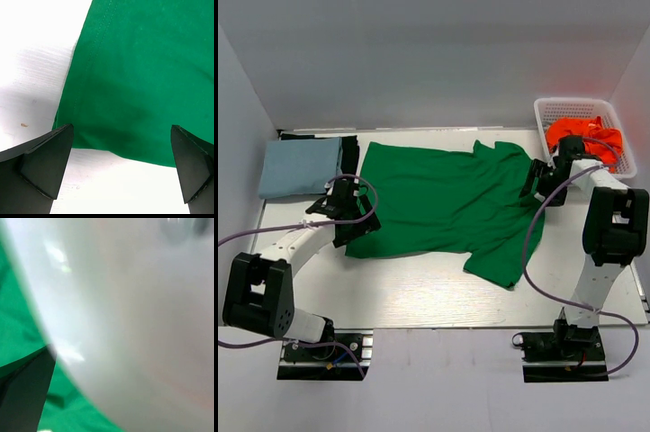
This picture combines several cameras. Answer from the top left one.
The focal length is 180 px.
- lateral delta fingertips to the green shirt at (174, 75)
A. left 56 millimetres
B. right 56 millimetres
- B
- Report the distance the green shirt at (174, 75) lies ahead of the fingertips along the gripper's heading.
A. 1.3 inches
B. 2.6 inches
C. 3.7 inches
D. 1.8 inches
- B
